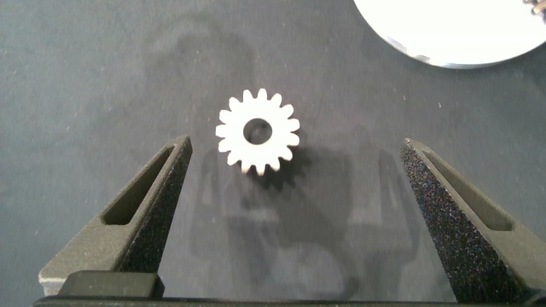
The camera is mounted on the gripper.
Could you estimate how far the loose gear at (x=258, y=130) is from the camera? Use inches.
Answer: Maybe 5.8 in.
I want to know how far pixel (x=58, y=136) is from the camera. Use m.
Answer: About 0.167 m.
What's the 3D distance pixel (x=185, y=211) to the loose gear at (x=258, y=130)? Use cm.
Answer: It comes to 6.6 cm.
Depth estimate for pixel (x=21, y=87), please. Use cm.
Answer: Its depth is about 17.0 cm.
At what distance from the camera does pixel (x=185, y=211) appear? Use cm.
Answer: Looks like 16.4 cm.
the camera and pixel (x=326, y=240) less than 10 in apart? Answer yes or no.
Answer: Yes
